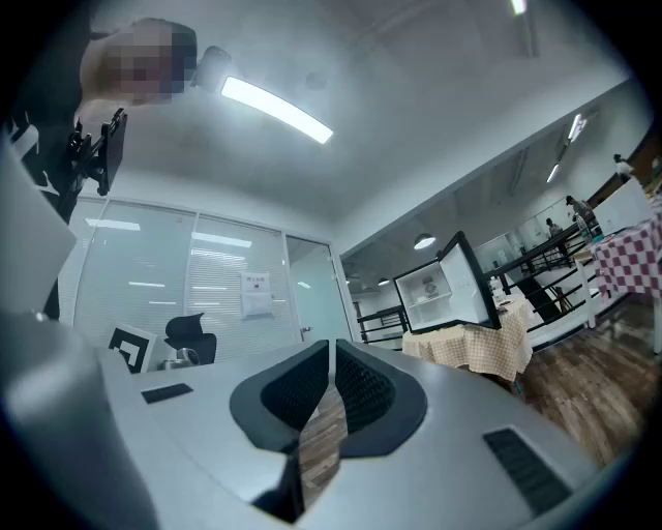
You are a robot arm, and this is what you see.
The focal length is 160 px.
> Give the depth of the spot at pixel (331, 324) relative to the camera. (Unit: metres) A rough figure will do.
2.16 metres
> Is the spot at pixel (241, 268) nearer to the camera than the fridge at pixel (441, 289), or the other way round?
the fridge at pixel (441, 289)
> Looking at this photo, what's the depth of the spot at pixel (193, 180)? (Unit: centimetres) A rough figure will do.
148 centimetres
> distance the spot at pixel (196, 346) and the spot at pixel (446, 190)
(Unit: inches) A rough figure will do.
113 inches
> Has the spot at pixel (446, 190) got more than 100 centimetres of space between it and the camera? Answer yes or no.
yes
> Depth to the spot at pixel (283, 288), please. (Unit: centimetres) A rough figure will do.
182 centimetres
